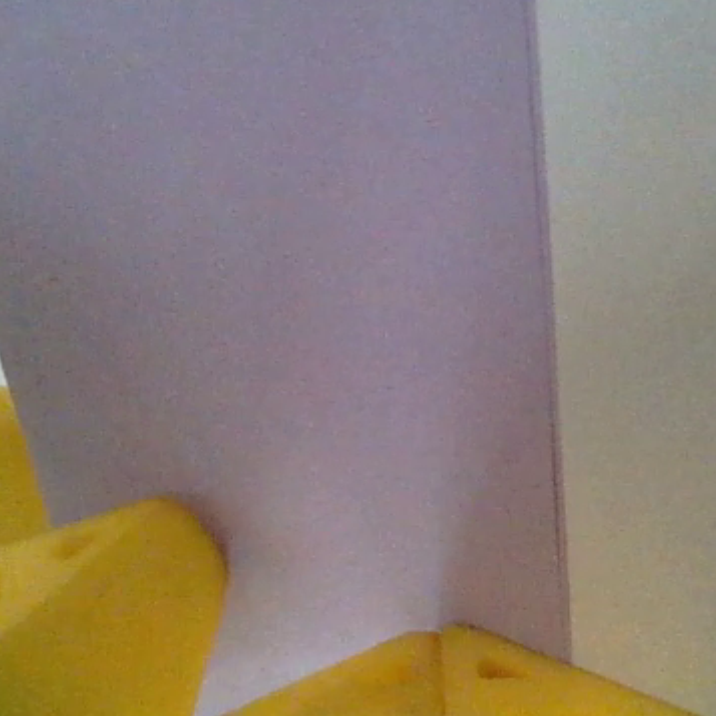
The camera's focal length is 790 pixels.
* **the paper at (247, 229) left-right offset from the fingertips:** left 21 millimeters
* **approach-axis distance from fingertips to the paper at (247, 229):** 16 millimeters
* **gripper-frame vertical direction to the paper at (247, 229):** up
